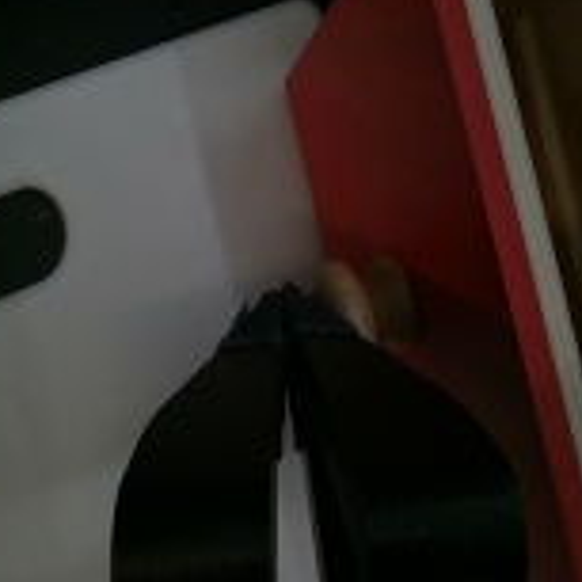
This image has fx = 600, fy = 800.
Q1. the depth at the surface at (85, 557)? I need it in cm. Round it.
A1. It's about 18 cm away.

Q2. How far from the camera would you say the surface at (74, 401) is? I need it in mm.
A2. Somewhere near 178 mm.

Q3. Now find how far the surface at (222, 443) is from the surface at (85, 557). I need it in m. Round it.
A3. Close to 0.12 m.

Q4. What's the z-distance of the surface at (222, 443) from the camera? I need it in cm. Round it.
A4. The depth is 8 cm.

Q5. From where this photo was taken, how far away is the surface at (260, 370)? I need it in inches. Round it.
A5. Approximately 4 in.

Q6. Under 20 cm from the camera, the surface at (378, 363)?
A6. Yes

